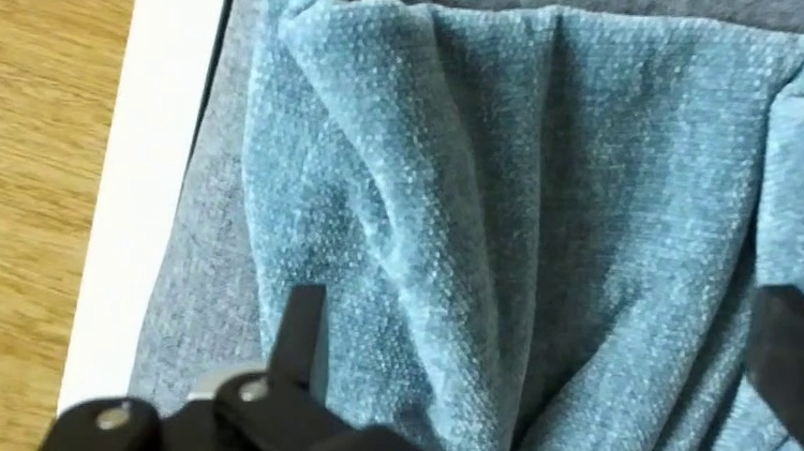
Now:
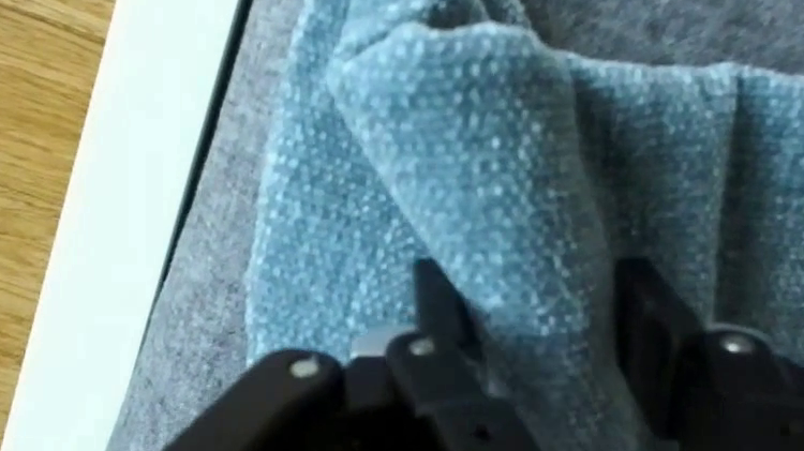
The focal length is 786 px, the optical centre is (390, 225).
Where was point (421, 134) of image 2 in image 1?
[332, 66]
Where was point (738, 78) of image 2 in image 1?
[558, 16]
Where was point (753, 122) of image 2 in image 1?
[569, 46]
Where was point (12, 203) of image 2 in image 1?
[62, 94]
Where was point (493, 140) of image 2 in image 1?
[373, 69]
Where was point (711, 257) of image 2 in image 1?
[533, 136]
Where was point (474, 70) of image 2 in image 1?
[359, 28]
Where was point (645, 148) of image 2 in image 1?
[487, 66]
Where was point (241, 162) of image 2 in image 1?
[238, 73]
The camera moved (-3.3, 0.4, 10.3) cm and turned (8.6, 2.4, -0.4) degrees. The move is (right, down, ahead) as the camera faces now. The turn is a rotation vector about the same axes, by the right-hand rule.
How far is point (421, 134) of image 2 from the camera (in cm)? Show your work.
In image 1: (332, 66)
Lens distortion: small
Without the rotation = (332, 66) rotated by (-8.6, -2.4, 0.4) degrees = (301, 185)
Shift in x = 301 - 421 = -120 px
Pixels from centre = 301 - 390 = -89 px
Depth = (focal length * move right - pixels from centre * move ahead) / shift = (786 * (-3.3) - (-89) * 10.3) / (-120) = (-2593.8 - (-916.7)) / (-120) = -1677.1 / (-120) = 14.0 cm
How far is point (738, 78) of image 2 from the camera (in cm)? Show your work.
In image 1: (558, 16)
Lens distortion: small
Without the rotation = (558, 16) rotated by (-8.6, -2.4, 0.4) degrees = (521, 141)
Shift in x = 521 - 738 = -217 px
Pixels from centre = 521 - 390 = 131 px
Depth = (focal length * move right - pixels from centre * move ahead) / shift = (786 * (-3.3) - 131 * 10.3) / (-217) = (-2593.8 - 1349.3) / (-217) = -3943.1 / (-217) = 18.2 cm
